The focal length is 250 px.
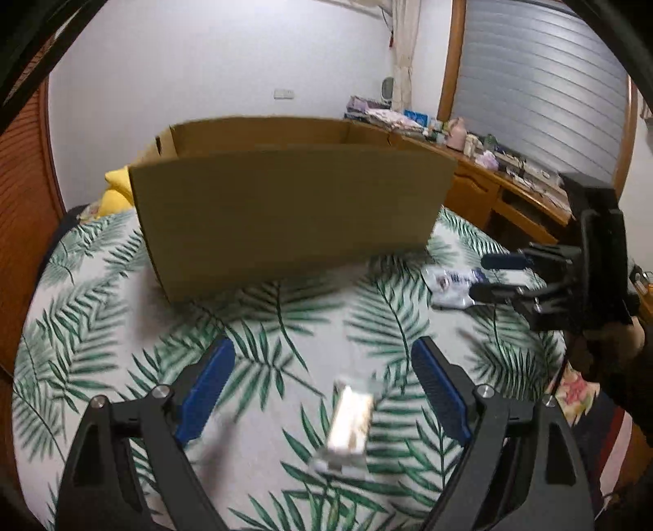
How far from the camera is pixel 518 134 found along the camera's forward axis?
1123 mm

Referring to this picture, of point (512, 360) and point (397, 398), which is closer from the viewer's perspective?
point (397, 398)

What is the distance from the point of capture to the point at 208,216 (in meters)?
0.155

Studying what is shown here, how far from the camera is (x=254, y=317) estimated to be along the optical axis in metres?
0.193

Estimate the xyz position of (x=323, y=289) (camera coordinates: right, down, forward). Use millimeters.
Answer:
(0, 16, 228)

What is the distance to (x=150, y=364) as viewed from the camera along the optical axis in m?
0.141

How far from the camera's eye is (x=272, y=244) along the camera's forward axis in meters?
0.197

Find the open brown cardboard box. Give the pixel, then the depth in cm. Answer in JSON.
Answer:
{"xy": [286, 213], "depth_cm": 18.3}

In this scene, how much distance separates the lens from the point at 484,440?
46 mm

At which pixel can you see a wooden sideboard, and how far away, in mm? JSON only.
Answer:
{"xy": [490, 192], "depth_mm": 1104}

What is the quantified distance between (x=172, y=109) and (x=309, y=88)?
1.122 metres

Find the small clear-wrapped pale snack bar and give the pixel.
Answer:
[350,425]

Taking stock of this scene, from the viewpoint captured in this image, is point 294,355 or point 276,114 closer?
point 294,355

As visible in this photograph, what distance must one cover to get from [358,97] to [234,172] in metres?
2.227

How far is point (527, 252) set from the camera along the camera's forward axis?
0.655ft

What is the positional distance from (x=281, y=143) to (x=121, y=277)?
30.2cm

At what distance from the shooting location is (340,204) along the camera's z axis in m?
0.201

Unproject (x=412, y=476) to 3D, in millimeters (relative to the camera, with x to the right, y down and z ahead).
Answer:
(53, 123, 105)

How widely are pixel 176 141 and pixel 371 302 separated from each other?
340 mm
